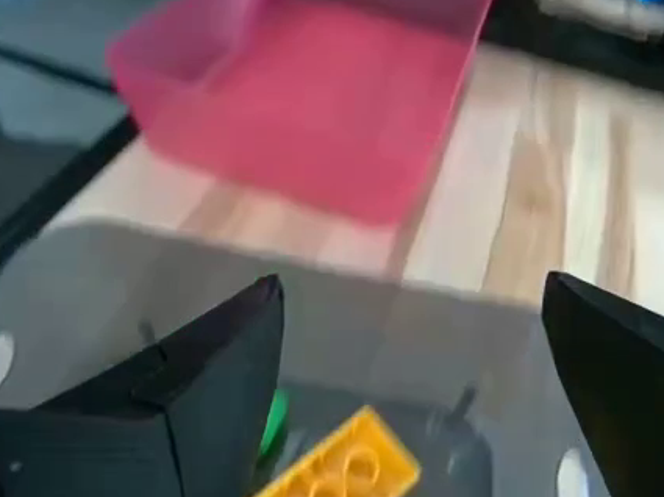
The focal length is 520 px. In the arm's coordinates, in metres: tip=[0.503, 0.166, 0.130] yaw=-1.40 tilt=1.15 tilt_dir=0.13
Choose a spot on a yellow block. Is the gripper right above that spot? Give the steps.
Yellow block: pixel (341, 463)
Going straight down, the gripper lands at: (379, 482)
Error right in the image ≈ -0.014 m
Error up in the image ≈ 0.006 m
Image right, in the arm's axes = (cos(yaw), sin(yaw)) = (cos(-1.40), sin(-1.40)) = (0.170, -0.985)
Image up, in the arm's axes = (-sin(yaw), cos(yaw)) = (0.985, 0.170)
Move = error right * image right + error up * image up = -0.014 * (0.170, -0.985) + 0.006 * (0.985, 0.170) = (0.004, 0.015) m
Target = tip + move = (0.503, 0.166) + (0.004, 0.015) = (0.507, 0.181) m
Length of the move = sqrt(0.004^2 + 0.015^2) = 0.016 m
Lined up (within 0.02 m)? 0.016 < 0.02, so yes
